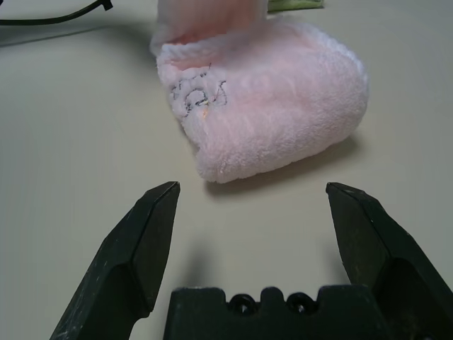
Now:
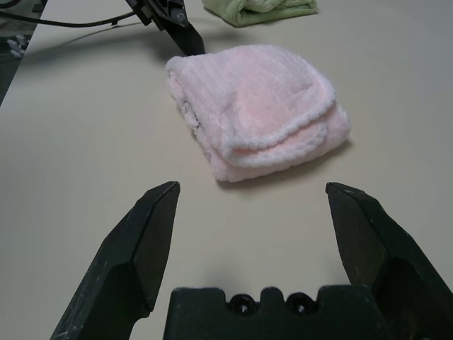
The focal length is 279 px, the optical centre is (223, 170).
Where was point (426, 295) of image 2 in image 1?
on the gripper
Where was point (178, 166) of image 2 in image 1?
[159, 162]
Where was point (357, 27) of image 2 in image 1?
[367, 24]
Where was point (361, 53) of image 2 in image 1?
[370, 52]
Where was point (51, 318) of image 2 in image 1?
out of view
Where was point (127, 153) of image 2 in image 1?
[101, 144]
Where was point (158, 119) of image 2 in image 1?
[142, 107]
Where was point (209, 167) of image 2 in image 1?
[197, 166]
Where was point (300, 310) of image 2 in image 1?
on the gripper
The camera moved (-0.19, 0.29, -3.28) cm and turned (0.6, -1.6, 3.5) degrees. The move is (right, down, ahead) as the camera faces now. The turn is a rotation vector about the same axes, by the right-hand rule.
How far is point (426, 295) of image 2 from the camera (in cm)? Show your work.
Match in image 1: it moves with the camera, so can't triangulate
Depth by eye ≈ 6.8 cm
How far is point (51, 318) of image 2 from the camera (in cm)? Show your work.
Match in image 1: out of view, so can't triangulate
Depth by eye ≈ 14.9 cm
